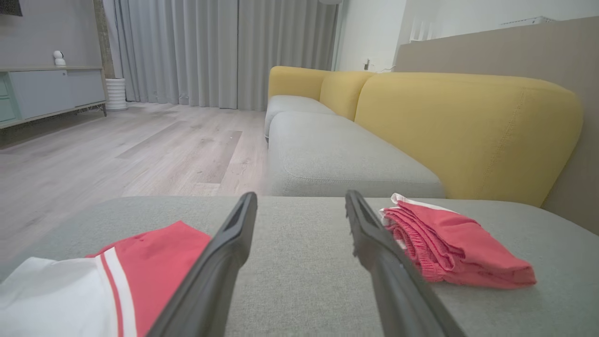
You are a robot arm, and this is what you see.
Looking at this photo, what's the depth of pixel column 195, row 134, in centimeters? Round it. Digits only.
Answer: 213
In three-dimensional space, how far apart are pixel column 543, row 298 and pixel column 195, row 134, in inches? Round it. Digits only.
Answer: 91
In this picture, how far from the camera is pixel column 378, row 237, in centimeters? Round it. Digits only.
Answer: 7
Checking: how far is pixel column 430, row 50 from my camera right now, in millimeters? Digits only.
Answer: 1415
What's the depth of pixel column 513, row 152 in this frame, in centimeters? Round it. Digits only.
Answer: 63
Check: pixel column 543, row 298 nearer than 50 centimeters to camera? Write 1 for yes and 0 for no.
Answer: 1
